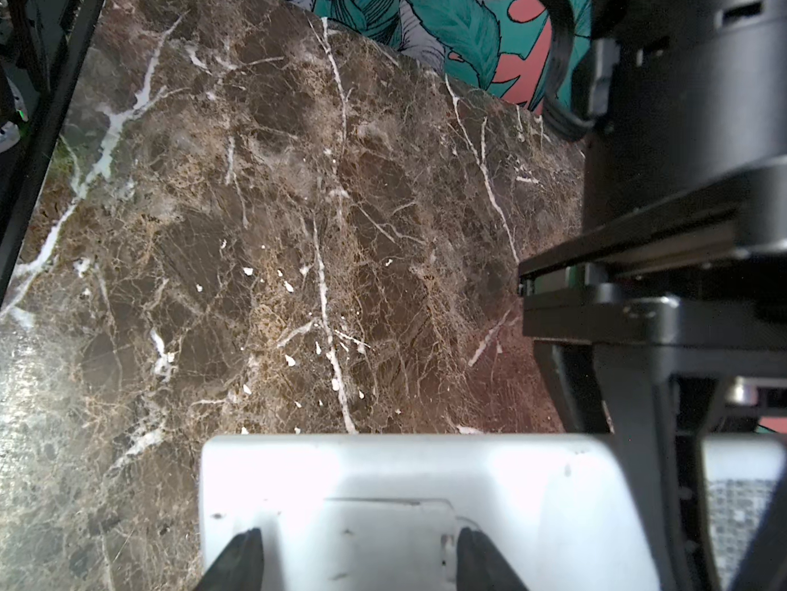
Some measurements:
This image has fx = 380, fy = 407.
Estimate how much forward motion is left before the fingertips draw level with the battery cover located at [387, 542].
7 millimetres
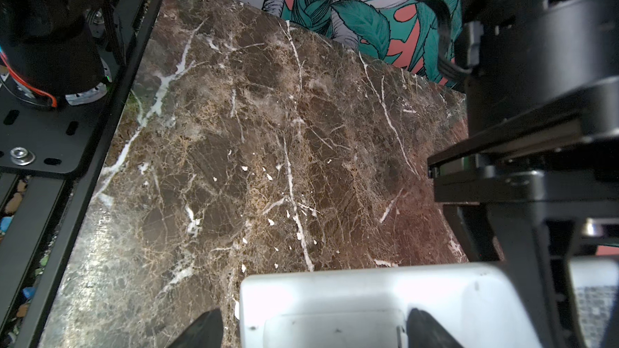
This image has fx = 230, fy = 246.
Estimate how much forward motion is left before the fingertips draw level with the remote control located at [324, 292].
12 millimetres
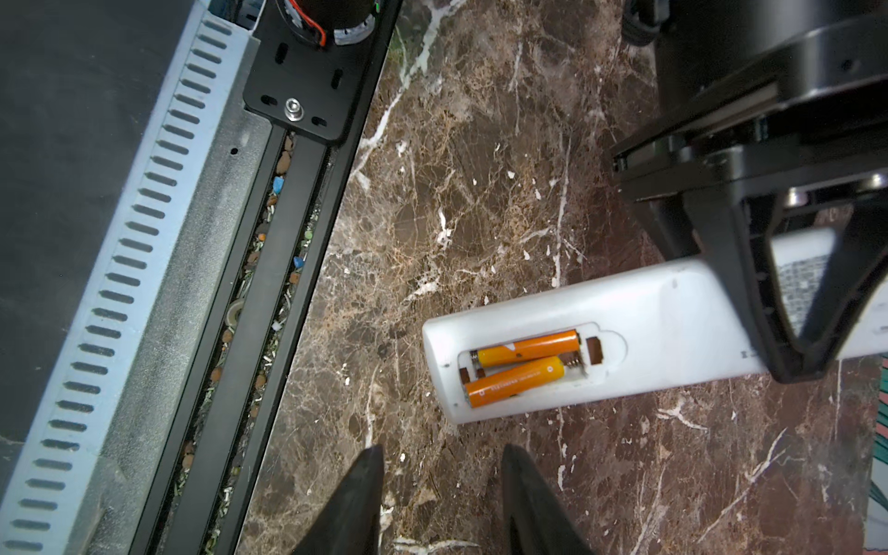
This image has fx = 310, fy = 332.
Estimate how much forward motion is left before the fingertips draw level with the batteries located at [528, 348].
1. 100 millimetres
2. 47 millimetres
2.
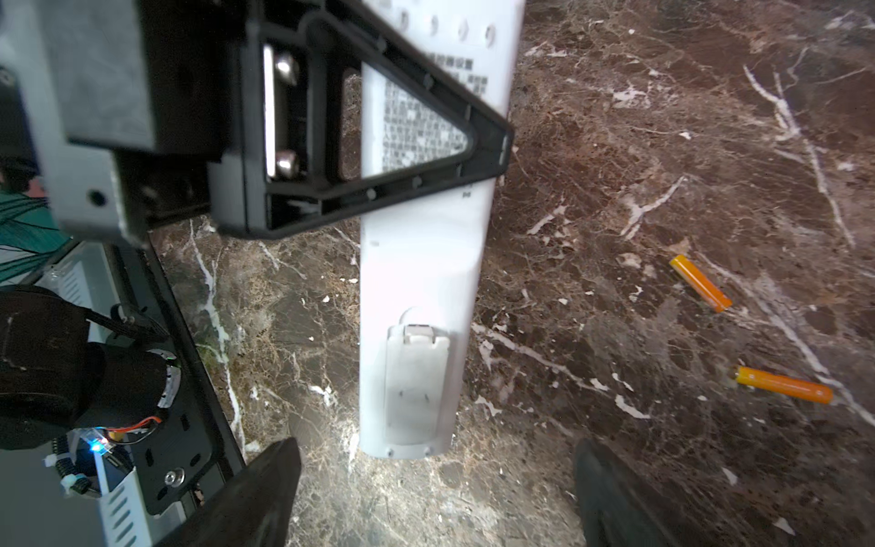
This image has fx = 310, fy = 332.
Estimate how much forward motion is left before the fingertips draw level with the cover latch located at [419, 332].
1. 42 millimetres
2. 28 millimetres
1.
